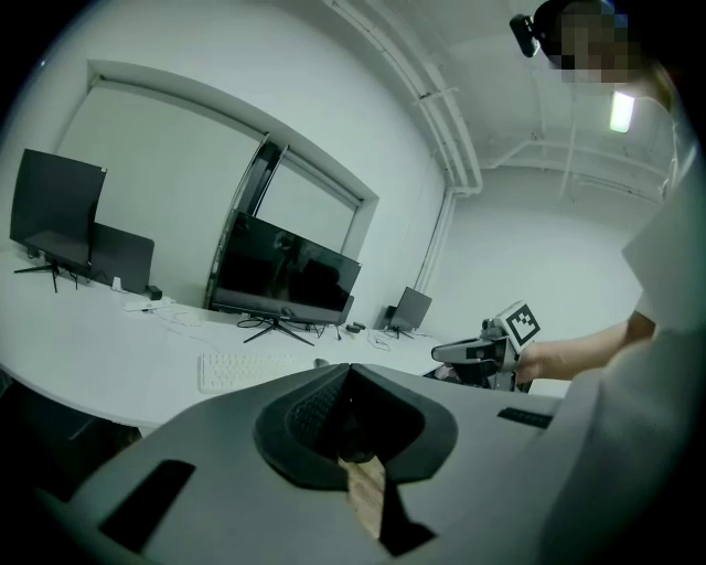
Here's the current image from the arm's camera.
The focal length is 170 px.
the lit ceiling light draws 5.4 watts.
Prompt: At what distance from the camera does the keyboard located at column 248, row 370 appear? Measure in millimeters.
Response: 410

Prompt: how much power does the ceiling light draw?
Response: the ceiling light draws 5.4 watts.

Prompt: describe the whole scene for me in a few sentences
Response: a wide fisheye view shows a white room with a long white desk holding several black monitors and a white keyboard. a person in light clothing stands on the right, with a second gripper carrying a black and white square marker by their hand. in the foreground, a grey gripper with dark jaws fills the bottom of the view, and pipes run along the ceiling.

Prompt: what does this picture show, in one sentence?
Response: it shows a gripper's-eye view of a white office-like room with monitors on a desk and a person standing to the right.

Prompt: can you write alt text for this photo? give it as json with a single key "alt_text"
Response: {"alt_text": "fisheye view over a gripper's dark jaws toward a white desk with black monitors and a white keyboard, with a person's arm on the right"}

